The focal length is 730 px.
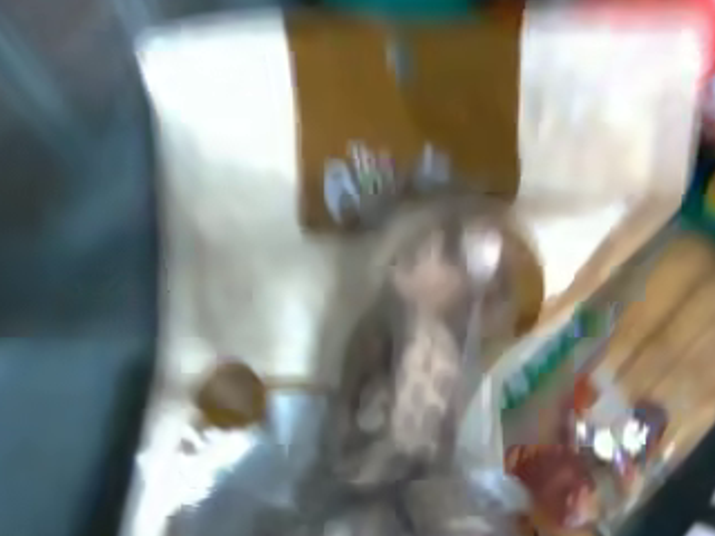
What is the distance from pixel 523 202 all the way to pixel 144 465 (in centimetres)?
14.9

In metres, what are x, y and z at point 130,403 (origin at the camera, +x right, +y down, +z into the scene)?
(-0.078, 0.046, 0.243)

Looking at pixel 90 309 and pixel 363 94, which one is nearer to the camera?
pixel 363 94

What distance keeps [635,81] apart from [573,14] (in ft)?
0.078

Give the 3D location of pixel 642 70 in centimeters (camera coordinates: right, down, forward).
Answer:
(7.2, -5.0, 19.0)

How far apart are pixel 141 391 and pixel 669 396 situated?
17.8 centimetres

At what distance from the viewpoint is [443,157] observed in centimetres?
21.7

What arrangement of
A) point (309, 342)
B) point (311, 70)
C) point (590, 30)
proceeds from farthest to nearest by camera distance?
1. point (309, 342)
2. point (311, 70)
3. point (590, 30)

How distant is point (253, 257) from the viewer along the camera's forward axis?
0.760ft

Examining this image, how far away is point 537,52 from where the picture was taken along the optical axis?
0.196 meters

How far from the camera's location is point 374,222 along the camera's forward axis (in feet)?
0.734

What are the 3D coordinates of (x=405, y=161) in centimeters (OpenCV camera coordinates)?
(1.4, -3.1, 21.9)

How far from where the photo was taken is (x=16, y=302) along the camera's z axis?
0.242 meters

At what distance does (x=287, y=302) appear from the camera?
23.5 centimetres

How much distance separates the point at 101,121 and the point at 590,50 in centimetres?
15.4

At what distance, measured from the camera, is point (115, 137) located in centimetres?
24.7

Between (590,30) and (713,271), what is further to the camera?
(713,271)

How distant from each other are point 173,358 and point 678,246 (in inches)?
6.92

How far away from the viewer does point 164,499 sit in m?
0.233

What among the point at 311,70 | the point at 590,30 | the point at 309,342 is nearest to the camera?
the point at 590,30

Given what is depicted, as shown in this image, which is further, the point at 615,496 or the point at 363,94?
the point at 615,496

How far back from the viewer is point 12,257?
9.57 inches

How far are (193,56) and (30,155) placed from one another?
0.075m
